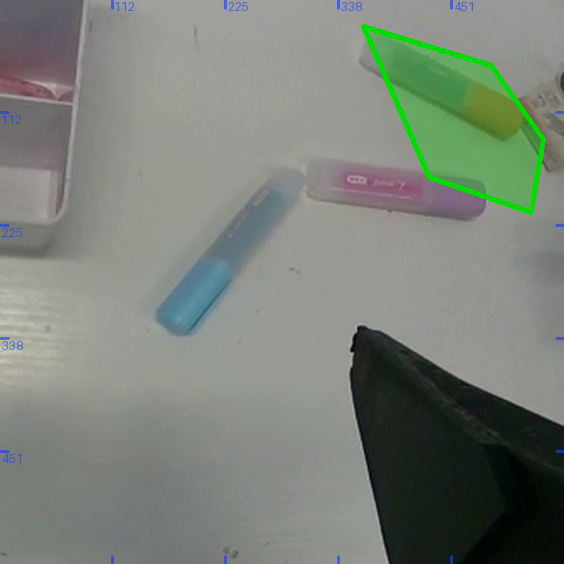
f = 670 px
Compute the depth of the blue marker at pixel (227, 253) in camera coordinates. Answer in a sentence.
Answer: Seen from the camera, the blue marker at pixel (227, 253) lies at a depth of 369 millimeters.
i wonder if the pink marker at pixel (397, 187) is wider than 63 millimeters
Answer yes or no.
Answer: No.
